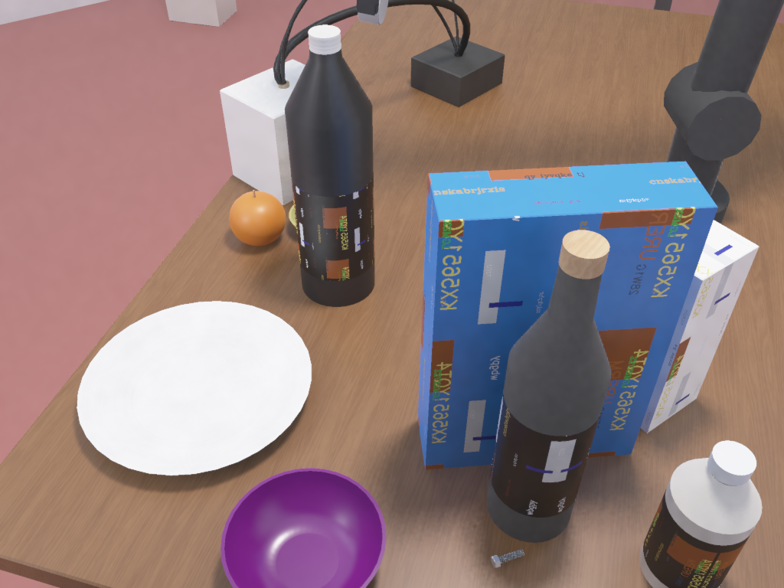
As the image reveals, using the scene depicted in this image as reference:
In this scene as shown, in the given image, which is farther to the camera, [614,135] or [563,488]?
[614,135]

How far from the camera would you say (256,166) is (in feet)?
3.40

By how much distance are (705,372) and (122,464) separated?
567 millimetres

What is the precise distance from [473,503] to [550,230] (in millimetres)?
284

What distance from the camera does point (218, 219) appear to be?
3.340 ft

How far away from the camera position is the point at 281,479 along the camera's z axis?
66.9cm

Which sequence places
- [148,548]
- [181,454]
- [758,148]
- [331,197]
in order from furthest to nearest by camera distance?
[758,148], [331,197], [181,454], [148,548]

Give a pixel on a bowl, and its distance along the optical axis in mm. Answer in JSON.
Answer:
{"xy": [304, 533], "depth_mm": 670}

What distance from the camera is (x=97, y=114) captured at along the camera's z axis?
246.1cm

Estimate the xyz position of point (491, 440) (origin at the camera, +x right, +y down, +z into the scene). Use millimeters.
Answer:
(92, 134, 702)

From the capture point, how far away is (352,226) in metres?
0.82

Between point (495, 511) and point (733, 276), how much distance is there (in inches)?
11.38

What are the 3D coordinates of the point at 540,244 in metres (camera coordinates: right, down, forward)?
(0.107, -0.036, 0.551)

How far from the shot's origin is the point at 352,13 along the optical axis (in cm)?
102.7

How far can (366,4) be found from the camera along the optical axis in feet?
2.63

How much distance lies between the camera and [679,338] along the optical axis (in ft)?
2.20

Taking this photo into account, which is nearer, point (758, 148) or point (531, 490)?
point (531, 490)

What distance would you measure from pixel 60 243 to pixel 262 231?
4.070 ft
